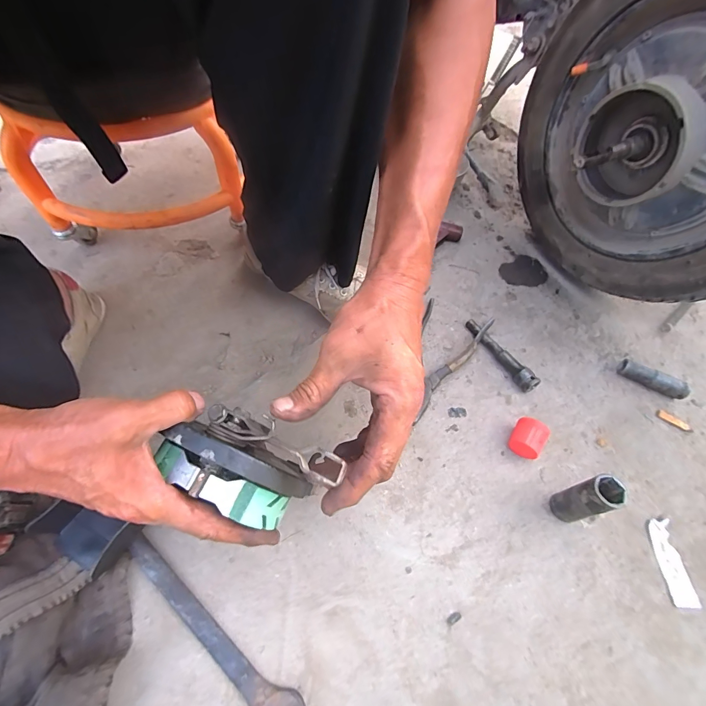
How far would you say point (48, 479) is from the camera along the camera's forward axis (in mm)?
219

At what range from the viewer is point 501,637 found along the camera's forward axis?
324mm

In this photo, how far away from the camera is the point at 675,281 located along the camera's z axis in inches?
17.08

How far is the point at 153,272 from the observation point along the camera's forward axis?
528 mm

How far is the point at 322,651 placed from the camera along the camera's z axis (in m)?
0.31

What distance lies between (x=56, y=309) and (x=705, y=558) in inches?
27.78

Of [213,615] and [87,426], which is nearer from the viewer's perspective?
[87,426]

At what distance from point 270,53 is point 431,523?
0.40 metres

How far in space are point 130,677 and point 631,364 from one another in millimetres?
627

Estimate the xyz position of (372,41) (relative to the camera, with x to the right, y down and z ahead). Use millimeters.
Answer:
(10, -164, 194)

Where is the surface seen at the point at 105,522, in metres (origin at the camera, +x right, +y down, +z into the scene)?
(-0.235, 0.161, 0.347)

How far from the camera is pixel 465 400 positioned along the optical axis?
449mm

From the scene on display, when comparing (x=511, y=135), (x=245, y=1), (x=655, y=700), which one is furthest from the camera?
(x=511, y=135)

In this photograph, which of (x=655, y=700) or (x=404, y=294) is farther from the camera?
(x=655, y=700)

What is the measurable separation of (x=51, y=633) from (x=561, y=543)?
0.46 metres

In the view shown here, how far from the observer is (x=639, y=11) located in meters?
0.39

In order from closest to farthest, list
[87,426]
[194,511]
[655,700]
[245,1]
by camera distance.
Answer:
[245,1] < [87,426] < [194,511] < [655,700]

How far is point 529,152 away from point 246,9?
50.7 centimetres

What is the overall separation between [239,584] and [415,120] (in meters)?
0.41

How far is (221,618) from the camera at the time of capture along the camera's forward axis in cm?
31.8

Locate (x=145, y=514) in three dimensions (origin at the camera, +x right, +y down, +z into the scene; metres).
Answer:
(-0.131, 0.101, 0.229)

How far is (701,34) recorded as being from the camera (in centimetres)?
35.4

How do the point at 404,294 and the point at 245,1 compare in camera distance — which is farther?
the point at 404,294
